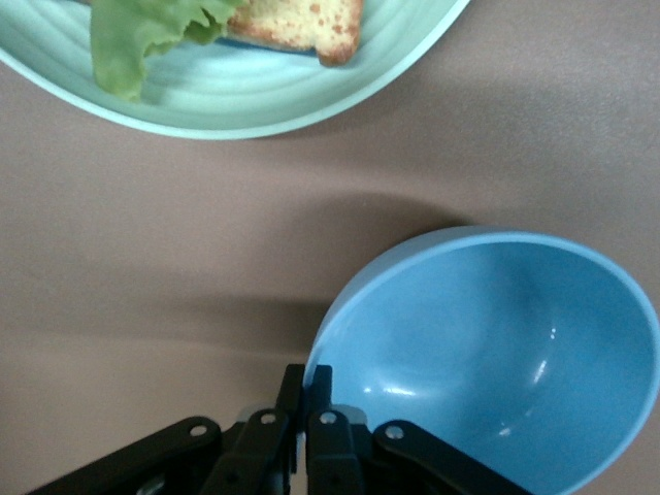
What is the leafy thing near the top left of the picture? It looks like a piece of green lettuce.
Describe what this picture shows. A black gripper holds the rim of a blue bowl over a brownish-grey surface, with a pale green plate of lettuce and what looks like toasted bread at the top.
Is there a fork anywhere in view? No, there is no fork in view.
What's the camera's distance to the plate at column 257, row 114 (centimetres)? 14.1 centimetres
